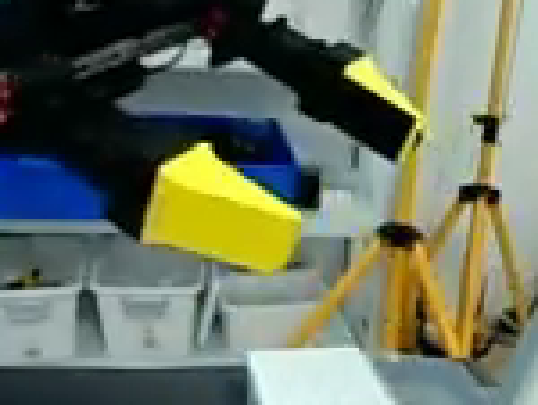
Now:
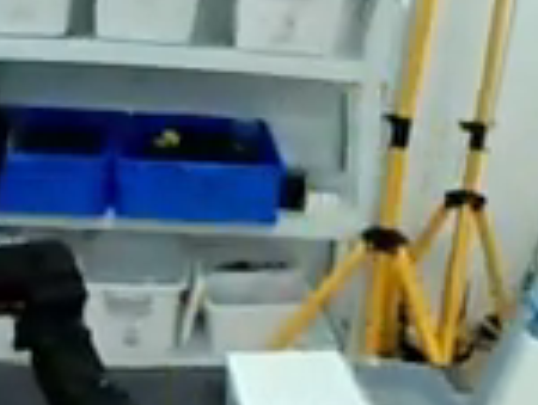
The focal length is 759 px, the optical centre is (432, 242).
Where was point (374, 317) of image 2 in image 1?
[392, 314]
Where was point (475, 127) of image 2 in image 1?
[487, 120]
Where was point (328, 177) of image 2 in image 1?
[341, 174]
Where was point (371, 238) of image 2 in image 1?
[386, 234]
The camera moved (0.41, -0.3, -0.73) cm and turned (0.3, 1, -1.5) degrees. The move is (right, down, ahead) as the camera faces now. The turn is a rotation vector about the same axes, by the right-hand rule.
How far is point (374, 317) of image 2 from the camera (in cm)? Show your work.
In image 1: (392, 314)
Lens distortion: small
Without the rotation = (392, 314) rotated by (-0.3, -1, 1.5) degrees = (377, 317)
Shift in x = 377 - 374 = 3 px, too small to triangulate
Estimated depth ≈ 205.5 cm
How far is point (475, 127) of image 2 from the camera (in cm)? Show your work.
In image 1: (487, 120)
Lens distortion: small
Without the rotation = (487, 120) rotated by (-0.3, -1, 1.5) degrees = (477, 126)
Shift in x = 477 - 475 = 2 px, too small to triangulate
Estimated depth ≈ 205.5 cm
